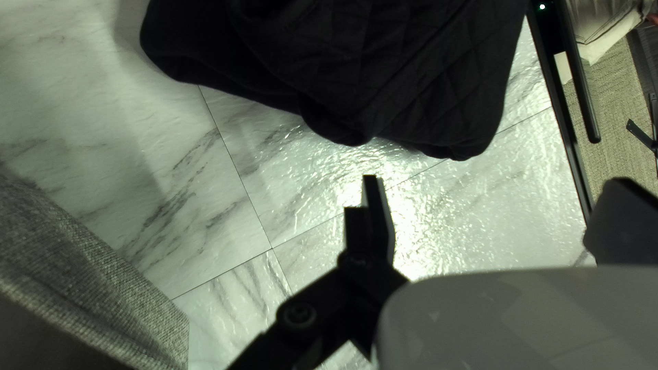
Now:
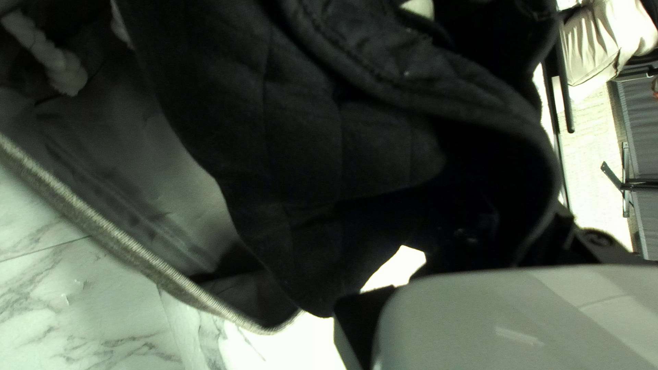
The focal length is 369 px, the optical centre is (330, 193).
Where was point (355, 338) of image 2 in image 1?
on the gripper
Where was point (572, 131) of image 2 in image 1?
[597, 138]
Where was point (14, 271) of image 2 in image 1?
out of view
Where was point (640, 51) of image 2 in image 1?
out of view
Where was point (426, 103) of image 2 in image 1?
moved
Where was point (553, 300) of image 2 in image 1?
on the gripper
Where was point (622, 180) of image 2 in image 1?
[652, 137]
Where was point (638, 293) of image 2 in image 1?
on the gripper
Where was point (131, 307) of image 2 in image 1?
out of view
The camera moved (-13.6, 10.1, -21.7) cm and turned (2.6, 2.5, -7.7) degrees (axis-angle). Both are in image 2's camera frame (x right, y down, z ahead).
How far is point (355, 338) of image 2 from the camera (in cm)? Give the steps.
Match in image 1: it moves with the camera, so can't triangulate
Depth by eye ~ 8.9 cm
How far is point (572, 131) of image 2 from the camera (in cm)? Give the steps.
Match in image 1: (597, 138)
Lens distortion: small
Without the rotation = (597, 138) rotated by (-2.6, -2.5, 7.7) degrees = (576, 190)
Shift in y = 190 - 131 = 59 px
Pixels from centre = 190 - 193 = -3 px
Depth = (focal length * move down - pixels from centre * move ahead) / shift = (369 * 10.1 - (-3) * (-21.7)) / 59 = (3726.9 - 65.1) / 59 = 3661.8 / 59 = 62.1 cm
